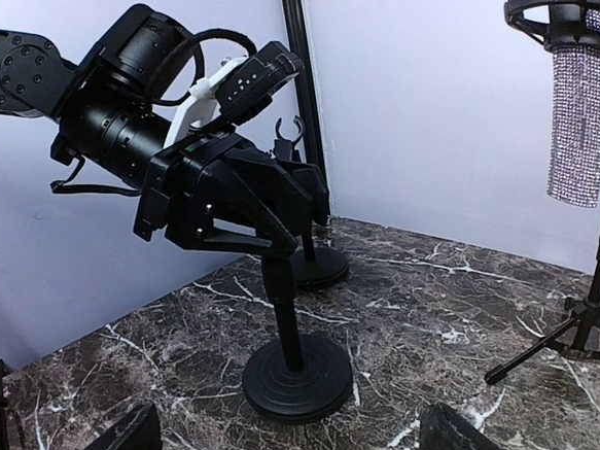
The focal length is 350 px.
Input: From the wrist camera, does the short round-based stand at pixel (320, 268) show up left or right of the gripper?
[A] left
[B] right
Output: [B] right
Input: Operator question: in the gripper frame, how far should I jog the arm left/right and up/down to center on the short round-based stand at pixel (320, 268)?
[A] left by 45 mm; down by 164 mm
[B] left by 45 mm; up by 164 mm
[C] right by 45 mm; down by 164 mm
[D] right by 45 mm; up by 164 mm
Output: [C] right by 45 mm; down by 164 mm
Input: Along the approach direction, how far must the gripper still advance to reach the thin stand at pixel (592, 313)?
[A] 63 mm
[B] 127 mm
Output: [B] 127 mm
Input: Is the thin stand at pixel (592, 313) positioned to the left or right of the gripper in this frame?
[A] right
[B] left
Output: [A] right
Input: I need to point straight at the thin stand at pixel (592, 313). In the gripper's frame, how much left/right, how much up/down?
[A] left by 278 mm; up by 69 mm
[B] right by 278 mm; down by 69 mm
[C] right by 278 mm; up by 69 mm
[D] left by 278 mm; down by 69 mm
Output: [B] right by 278 mm; down by 69 mm
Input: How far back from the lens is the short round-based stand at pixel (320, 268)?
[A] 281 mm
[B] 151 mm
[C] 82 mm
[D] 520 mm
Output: [D] 520 mm
